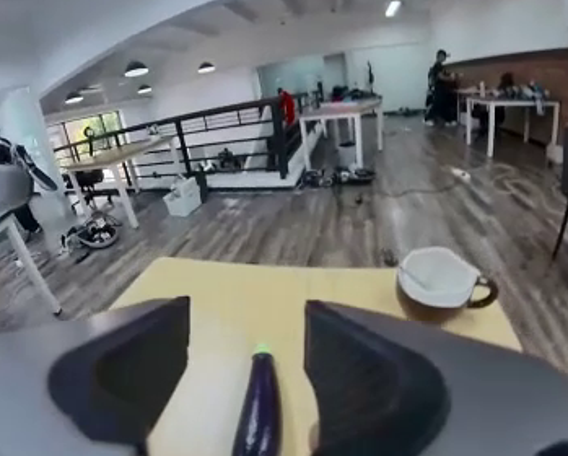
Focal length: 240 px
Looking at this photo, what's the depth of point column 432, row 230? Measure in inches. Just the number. 70.1
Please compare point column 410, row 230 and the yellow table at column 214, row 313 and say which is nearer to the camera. yellow table at column 214, row 313
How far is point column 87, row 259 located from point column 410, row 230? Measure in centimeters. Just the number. 281.5
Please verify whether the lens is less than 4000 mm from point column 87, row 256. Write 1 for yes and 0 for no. 1
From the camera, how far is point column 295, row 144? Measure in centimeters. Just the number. 345.8
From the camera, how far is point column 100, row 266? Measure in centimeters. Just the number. 183.3
